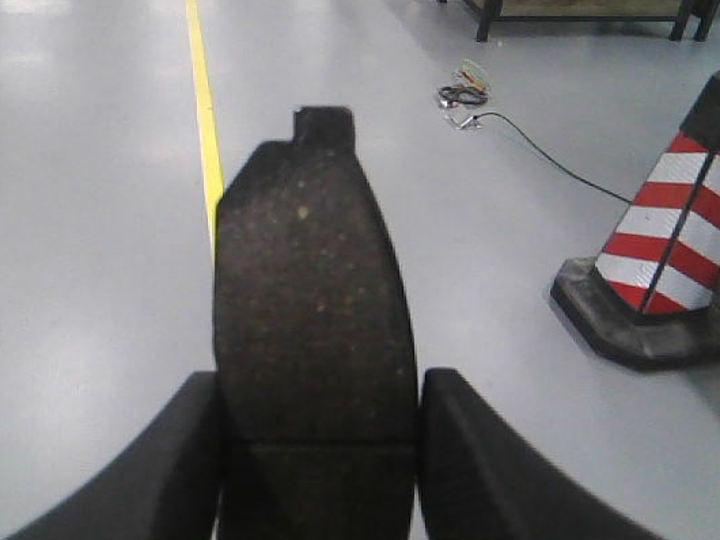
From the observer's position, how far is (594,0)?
331.1 centimetres

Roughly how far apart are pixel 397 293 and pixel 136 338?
1.482m

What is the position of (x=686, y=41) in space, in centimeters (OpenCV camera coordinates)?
(168.0, -118.3, 353.8)

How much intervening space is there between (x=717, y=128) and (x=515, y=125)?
4.020 feet

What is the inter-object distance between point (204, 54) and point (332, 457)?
3.019 meters

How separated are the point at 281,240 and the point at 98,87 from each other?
2.692m

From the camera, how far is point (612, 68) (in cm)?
315.2

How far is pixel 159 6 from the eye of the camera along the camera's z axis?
3.345m

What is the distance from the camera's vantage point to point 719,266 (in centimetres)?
157.3

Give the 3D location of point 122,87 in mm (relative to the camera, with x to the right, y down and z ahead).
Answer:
(-921, -710, 2547)

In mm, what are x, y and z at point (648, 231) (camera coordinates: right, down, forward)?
(654, -89, 1567)

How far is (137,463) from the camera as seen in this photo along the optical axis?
9.4 cm

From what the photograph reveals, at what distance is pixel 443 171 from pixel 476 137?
30.5cm

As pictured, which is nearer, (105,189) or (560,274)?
(560,274)

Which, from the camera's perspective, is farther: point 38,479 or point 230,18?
point 230,18

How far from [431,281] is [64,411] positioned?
0.938 meters

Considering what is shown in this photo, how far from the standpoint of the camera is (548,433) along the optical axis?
142.7cm

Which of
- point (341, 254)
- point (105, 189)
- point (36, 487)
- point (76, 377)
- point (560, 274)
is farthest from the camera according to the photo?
point (105, 189)

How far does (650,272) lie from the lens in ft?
5.132

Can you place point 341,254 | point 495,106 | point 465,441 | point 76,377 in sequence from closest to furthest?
point 465,441
point 341,254
point 76,377
point 495,106

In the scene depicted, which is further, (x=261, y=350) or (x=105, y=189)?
(x=105, y=189)

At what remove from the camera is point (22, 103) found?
7.788 ft

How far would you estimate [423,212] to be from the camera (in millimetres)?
2049
